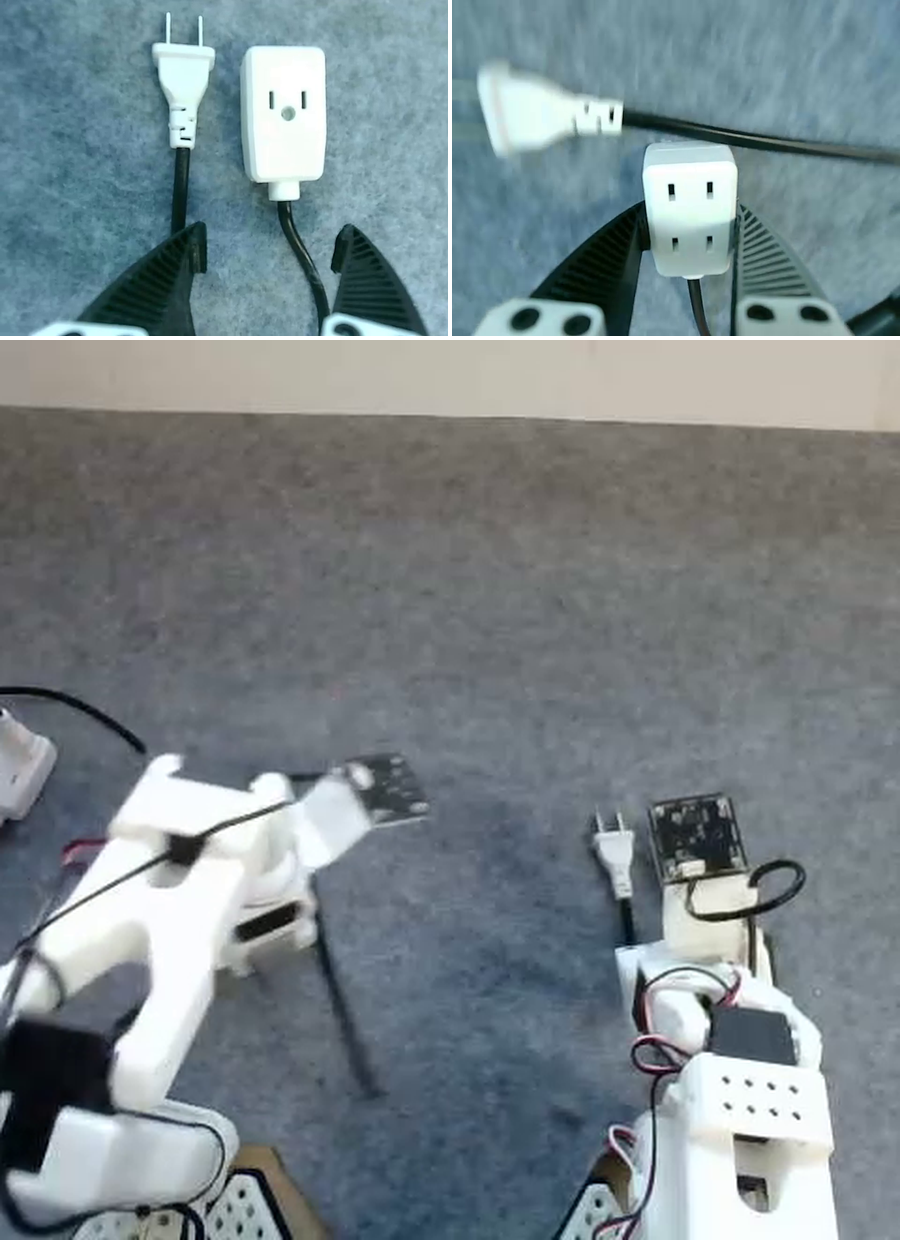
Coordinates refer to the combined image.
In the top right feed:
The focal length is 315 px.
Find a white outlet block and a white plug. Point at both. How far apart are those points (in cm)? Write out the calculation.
White outlet block: at (690, 178), depth ≈ 11.0 cm
White plug: at (536, 116), depth ≈ 11.3 cm
Gap across the image ≈ 5.9 cm
Depth gap = 11.3 - 11.0 = 0.3 cm
Distance = sqrt(gap across the image^2 + depth gap^2) = sqrt(5.9^2 + 0.3^2) = 5.9 cm
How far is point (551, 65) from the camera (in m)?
0.11
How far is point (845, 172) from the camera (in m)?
0.14
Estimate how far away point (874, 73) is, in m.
0.12
